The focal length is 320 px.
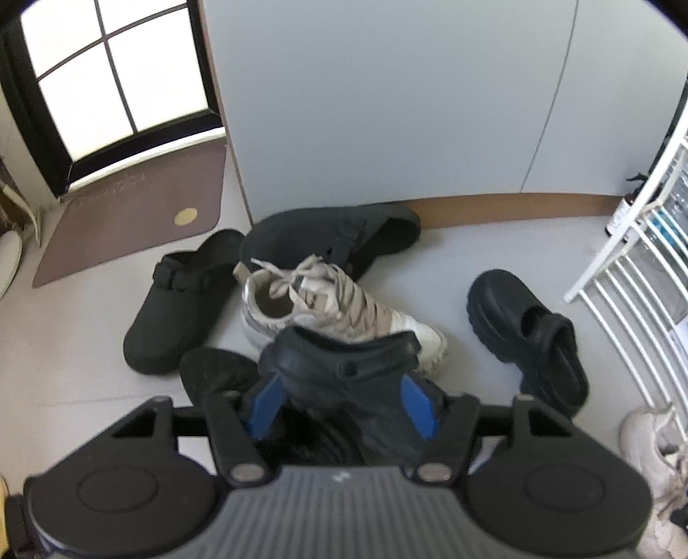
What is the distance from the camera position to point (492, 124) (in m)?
0.379

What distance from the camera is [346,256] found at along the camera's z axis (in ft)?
1.440

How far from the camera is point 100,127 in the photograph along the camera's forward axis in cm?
62.1

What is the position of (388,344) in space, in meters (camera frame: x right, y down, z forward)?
(0.045, 0.037, 0.295)

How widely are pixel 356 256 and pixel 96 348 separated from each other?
1.606 feet

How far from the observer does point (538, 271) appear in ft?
1.714

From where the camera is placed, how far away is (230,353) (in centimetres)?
39.3

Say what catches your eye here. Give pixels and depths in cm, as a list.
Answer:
- black clog (344, 370): 29.3 cm

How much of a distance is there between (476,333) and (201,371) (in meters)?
0.391

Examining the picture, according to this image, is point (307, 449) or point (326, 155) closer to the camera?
point (307, 449)

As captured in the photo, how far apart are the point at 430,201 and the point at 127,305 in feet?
1.887

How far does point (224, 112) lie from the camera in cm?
30.8

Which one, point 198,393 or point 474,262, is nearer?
point 198,393

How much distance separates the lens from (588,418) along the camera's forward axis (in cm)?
36.6

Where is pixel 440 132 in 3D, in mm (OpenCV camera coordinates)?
(140, -241, 385)

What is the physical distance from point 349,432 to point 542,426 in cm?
26.0

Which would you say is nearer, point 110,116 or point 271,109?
point 271,109

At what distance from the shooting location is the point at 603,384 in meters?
0.392
